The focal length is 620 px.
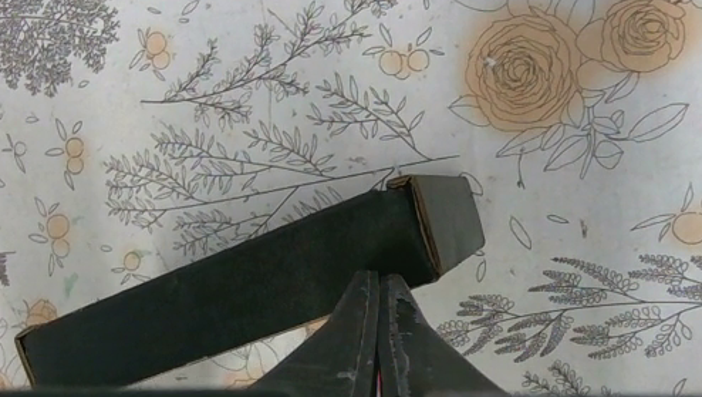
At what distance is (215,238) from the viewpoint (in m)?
0.256

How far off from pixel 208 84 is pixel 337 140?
2.44 inches

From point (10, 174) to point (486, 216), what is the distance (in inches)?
8.69

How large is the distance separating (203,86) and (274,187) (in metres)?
0.053

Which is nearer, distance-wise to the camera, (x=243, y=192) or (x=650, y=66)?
(x=650, y=66)

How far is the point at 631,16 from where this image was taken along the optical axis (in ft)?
0.662

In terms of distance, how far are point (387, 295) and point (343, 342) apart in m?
0.029

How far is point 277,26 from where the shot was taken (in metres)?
0.247

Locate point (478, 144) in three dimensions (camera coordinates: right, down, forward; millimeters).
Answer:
(46, -19, 219)

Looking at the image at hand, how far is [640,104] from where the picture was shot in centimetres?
20.1

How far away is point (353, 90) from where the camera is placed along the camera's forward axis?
0.236 meters

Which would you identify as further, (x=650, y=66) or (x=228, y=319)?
(x=650, y=66)

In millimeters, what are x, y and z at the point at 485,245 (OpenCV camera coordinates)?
(48, 17, 218)

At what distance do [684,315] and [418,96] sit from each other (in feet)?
0.388

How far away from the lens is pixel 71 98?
0.923 feet

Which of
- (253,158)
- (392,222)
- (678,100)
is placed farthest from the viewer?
(253,158)

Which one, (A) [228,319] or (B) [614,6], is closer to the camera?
(A) [228,319]

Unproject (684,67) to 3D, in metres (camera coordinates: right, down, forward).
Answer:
(0.110, -0.043, 0.196)

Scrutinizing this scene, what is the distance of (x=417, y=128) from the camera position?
0.744 ft

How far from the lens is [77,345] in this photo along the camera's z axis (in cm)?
17.8

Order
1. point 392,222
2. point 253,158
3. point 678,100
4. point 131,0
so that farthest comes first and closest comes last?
point 131,0, point 253,158, point 678,100, point 392,222

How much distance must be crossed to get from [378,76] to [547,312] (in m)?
0.106

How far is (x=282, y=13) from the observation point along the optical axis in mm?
246
